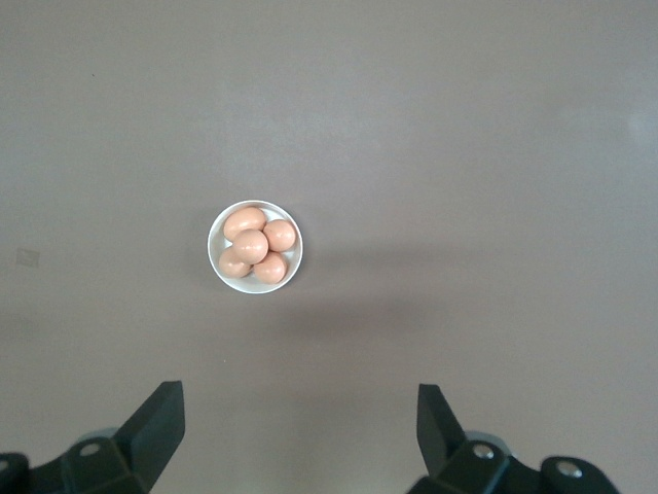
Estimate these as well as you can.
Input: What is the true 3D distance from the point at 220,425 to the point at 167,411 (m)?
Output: ~0.508m
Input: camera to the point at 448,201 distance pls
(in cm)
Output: ~54.5cm
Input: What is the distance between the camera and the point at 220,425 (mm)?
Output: ~586mm
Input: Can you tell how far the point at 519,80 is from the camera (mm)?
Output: ~522mm
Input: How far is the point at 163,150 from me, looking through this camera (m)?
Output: ~0.524m
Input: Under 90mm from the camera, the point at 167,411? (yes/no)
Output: no
